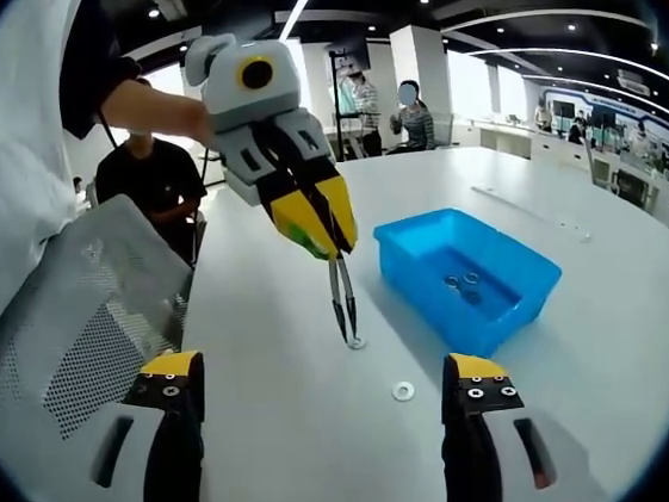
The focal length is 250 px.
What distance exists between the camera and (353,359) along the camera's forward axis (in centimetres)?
18.7

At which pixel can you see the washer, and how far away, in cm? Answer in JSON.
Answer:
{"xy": [357, 341], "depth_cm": 20.2}

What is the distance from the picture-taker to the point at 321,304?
24.8 centimetres

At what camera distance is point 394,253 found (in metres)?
0.235

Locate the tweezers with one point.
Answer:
[345, 292]

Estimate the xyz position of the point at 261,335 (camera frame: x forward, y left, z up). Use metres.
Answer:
(0.217, 0.066, -0.078)

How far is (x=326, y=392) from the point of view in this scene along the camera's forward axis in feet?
0.534

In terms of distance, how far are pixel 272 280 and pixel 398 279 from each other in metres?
0.145

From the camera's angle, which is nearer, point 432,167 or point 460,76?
point 432,167

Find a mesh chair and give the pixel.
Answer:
(87, 334)

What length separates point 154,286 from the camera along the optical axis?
250mm

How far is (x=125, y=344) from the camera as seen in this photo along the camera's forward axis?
0.555 ft

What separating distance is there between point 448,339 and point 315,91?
14.556 feet

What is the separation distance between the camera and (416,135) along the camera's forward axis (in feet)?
7.067

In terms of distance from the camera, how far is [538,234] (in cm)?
30.6

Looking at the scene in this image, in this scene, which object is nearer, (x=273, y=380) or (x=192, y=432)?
(x=192, y=432)

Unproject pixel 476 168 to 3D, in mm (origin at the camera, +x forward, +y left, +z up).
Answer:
(655, -436, 247)

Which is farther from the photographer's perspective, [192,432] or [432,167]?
[432,167]

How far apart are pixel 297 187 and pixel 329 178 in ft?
0.075

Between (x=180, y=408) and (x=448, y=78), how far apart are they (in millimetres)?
5128
